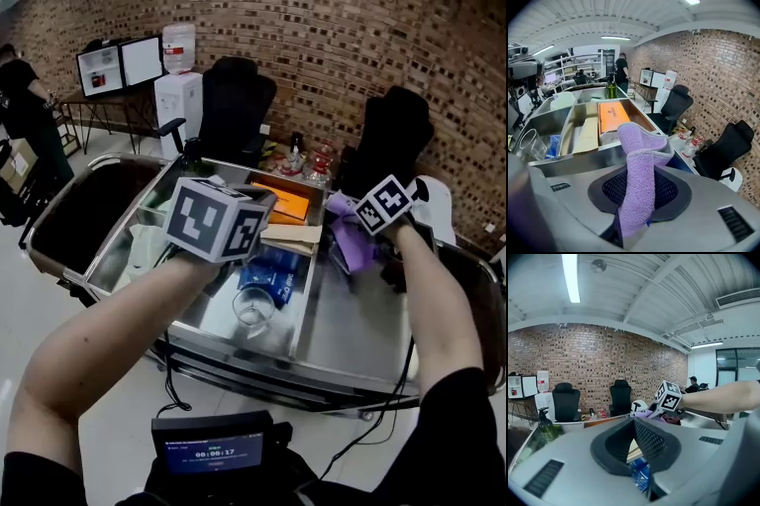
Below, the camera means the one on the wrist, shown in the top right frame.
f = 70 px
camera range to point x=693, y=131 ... 147.6 cm
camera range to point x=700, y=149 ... 101.9 cm
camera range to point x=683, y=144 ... 124.4 cm
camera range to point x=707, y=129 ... 123.0 cm
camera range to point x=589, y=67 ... 433.0 cm
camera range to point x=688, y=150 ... 115.5 cm
